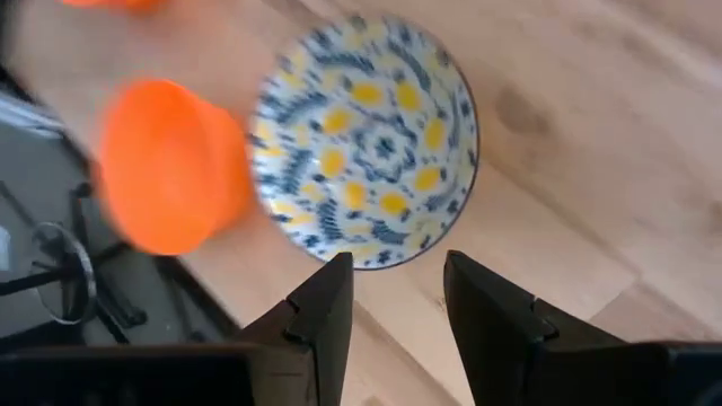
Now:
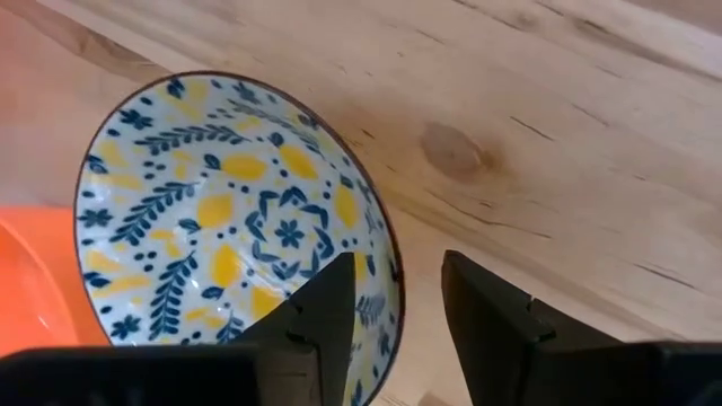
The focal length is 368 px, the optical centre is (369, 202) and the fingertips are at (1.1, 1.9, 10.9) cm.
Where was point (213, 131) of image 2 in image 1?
[360, 62]
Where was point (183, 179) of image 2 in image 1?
[325, 93]
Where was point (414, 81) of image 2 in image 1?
[502, 58]
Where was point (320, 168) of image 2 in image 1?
[424, 104]
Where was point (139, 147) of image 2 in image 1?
[315, 61]
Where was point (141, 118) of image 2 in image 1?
[328, 42]
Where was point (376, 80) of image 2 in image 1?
[474, 52]
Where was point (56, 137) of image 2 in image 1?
[232, 60]
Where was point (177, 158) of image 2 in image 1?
[330, 76]
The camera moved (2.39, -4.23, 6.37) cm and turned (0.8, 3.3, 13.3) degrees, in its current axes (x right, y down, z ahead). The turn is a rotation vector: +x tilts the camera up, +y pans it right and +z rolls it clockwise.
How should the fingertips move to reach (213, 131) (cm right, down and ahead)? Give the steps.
Match in image 1: (360, 62)
Lens distortion: small
Corrected for the turn = (360, 62) rotated by (-0.8, -3.3, -13.3) degrees = (308, 75)
Parallax in x = 308 - 213 = 95 px
Pixels from centre = 308 - 369 = -61 px
Depth = (focal length · move right - pixels from centre · move ahead) / parallax = (368 · 2.39 - (-61) · 6.37) / 95 = (879.52 - (-388.57)) / 95 = 1268.09 / 95 = 13.3 cm
Right of the camera = (x - centre x) · depth / focal length = (213 - 369) · 13.3 / 368 = -5.6 cm
Down from the camera = (y - centre y) · depth / focal length = (131 - 202) · 13.3 / 368 = -2.6 cm
Offset = (right, down, depth) - fingertips = (-5.6, -2.6, 13.3) - (1.1, 1.9, 10.9) = (-6.7, -4.5, 2.4) cm
Between the fingers? no
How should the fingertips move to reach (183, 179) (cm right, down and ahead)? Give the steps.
Match in image 1: (325, 93)
Lens distortion: small
Corrected for the turn = (325, 93) rotated by (-0.8, -3.3, -13.3) degrees = (280, 113)
Parallax in x = 280 - 183 = 97 px
Pixels from centre = 280 - 369 = -89 px
Depth = (focal length · move right - pixels from centre · move ahead) / parallax = (368 · 2.39 - (-89) · 6.37) / 97 = (879.52 - (-566.93)) / 97 = 1446.45 / 97 = 14.9 cm
Right of the camera = (x - centre x) · depth / focal length = (183 - 369) · 14.9 / 368 = -7.5 cm
Down from the camera = (y - centre y) · depth / focal length = (179 - 202) · 14.9 / 368 = -0.9 cm
Offset = (right, down, depth) - fingertips = (-7.5, -0.9, 14.9) - (1.1, 1.9, 10.9) = (-8.6, -2.8, 4.0) cm
Between the fingers? no
